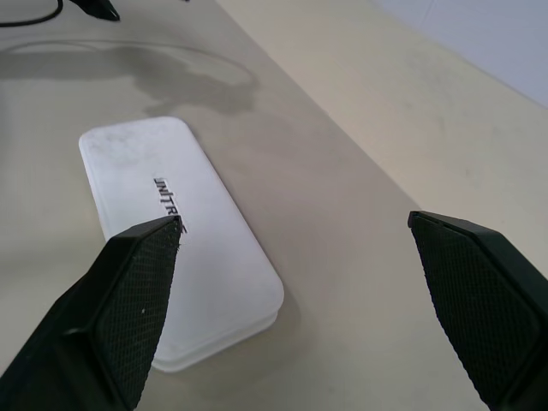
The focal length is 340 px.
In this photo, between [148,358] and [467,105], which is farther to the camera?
[467,105]

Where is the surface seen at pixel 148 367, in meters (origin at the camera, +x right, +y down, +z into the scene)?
(-0.027, 0.035, 0.074)

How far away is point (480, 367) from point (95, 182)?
242mm

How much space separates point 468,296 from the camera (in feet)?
0.239

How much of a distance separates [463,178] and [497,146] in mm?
102

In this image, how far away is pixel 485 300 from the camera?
68mm

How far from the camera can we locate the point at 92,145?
262 millimetres

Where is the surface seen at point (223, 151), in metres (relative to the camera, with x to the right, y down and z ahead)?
(-0.042, -0.051, 0.310)

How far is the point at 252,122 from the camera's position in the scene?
35.2cm

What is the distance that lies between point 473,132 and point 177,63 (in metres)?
0.386

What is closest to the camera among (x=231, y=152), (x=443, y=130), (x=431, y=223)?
(x=431, y=223)

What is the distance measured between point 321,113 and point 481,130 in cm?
22.7

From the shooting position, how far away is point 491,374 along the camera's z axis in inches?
2.60

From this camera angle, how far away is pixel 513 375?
0.061m

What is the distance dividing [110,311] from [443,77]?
0.598 m

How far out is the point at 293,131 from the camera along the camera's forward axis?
0.358 metres

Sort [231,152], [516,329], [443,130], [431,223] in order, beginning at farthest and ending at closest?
[443,130] > [231,152] > [431,223] > [516,329]

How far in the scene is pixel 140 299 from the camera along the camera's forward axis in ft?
0.234

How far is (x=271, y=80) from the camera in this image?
0.417 metres

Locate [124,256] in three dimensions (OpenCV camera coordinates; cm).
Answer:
(-2.9, 1.0, 6.9)

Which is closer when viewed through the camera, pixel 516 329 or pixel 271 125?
pixel 516 329

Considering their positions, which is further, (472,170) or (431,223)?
(472,170)

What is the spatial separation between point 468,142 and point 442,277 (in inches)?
16.16
